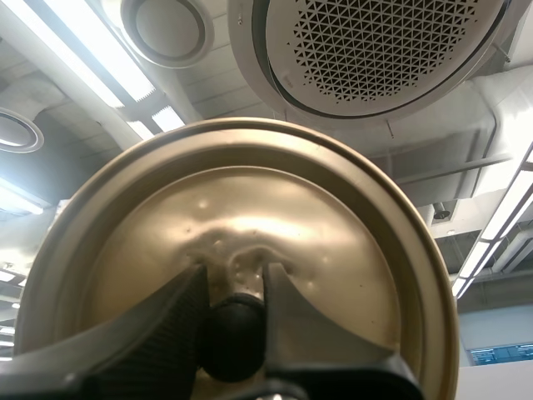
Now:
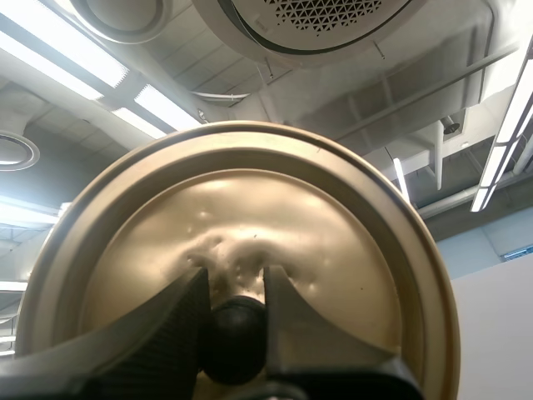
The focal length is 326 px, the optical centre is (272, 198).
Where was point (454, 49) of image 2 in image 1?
[457, 144]
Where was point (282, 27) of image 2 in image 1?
[307, 87]
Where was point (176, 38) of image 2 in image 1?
[205, 70]
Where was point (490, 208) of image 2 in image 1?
[464, 299]
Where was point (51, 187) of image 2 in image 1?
[41, 176]
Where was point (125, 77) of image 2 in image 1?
[149, 95]
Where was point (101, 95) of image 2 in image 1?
[121, 105]
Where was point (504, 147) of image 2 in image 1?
[487, 244]
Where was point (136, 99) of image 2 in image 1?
[153, 116]
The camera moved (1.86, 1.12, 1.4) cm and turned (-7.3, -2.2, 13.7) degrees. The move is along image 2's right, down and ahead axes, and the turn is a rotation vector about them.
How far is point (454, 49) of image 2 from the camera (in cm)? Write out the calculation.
Same point in image 1: (457, 144)
Lens distortion: small
Corrected for the turn = (457, 144) rotated by (7.3, 2.2, -13.7) degrees = (457, 52)
Parallax in x = 457 - 454 = 3 px, too small to triangulate
Depth by eye ≈ 149.0 cm
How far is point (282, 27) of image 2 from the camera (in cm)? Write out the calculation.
Same point in image 1: (307, 87)
Lens distortion: small
Corrected for the turn = (307, 87) rotated by (7.3, 2.2, -13.7) degrees = (288, 31)
Parallax in x = 288 - 282 = 6 px, too small to triangulate
Depth by eye ≈ 107.0 cm
